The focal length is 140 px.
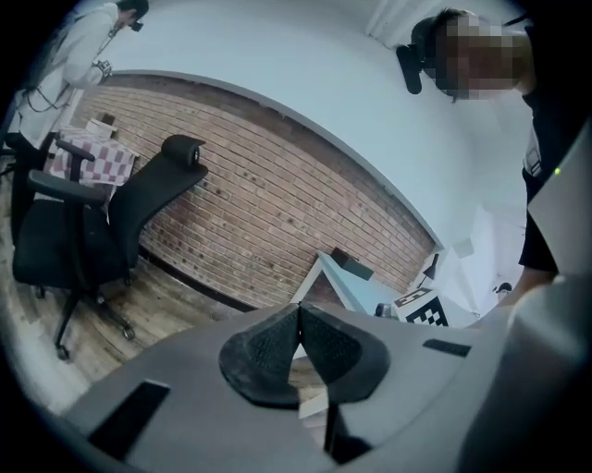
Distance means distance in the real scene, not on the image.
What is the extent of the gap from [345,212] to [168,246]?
1.323 meters

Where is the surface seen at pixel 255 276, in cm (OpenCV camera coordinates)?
(-30.1, 30.5, 96.6)

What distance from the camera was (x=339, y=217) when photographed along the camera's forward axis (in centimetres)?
95.7

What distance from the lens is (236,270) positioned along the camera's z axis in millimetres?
934

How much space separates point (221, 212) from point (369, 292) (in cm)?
98.2

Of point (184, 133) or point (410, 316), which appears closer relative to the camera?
point (410, 316)

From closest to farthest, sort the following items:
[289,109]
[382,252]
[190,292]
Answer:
[289,109]
[190,292]
[382,252]

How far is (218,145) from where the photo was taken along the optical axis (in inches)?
28.91

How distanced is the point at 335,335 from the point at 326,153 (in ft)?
3.265

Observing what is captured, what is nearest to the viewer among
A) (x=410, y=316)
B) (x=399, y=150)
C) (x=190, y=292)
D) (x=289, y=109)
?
(x=410, y=316)

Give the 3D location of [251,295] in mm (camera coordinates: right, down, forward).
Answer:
(-355, 465, 995)

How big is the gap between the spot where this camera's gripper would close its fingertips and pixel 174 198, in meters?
0.686

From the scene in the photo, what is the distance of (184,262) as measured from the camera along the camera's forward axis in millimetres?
863

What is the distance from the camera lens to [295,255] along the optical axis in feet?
3.190

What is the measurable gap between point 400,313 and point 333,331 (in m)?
0.126

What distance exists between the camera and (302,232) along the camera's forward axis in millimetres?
941

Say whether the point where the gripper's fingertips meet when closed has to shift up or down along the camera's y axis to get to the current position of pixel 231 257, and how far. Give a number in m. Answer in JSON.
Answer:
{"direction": "down", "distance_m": 0.103}

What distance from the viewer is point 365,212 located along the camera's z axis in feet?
3.209

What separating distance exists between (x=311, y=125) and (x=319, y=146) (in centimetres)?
15.4

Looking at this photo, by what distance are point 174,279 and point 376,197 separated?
169.4cm

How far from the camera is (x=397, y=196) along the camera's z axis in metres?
0.915

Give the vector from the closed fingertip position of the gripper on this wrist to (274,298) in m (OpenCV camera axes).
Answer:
(-0.189, 0.450, 0.920)

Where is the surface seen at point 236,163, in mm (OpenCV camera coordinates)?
(-382, -451, 779)

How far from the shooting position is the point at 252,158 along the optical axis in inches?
31.04

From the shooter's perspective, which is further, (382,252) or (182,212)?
(382,252)

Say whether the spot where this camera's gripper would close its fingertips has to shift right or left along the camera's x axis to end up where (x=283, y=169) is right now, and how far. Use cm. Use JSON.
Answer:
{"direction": "left", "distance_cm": 9.5}
